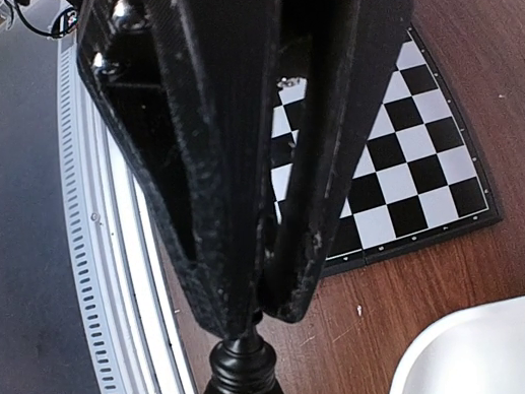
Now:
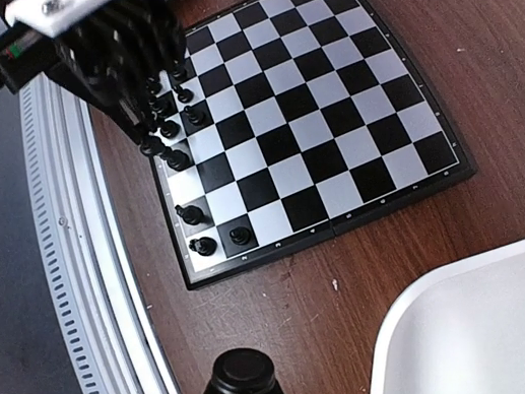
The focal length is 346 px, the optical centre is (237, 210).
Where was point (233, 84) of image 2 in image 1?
[282, 104]
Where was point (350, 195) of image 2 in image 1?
[385, 228]
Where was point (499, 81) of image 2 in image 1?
out of view
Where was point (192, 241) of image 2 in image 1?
hidden
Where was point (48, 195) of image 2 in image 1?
[81, 188]
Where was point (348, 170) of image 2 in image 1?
[386, 204]
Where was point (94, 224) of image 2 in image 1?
[128, 224]
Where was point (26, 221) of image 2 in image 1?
[56, 211]
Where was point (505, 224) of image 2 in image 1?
[521, 271]
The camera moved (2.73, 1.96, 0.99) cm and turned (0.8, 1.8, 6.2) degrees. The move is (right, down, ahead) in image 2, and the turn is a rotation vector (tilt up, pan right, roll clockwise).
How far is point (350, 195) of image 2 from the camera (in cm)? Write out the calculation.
Match in image 1: (385, 228)
Lens distortion: too large to triangulate
Depth ≈ 27.9 cm
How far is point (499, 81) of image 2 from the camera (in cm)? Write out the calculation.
Match in image 1: out of view, so can't triangulate
Depth ≈ 26.3 cm
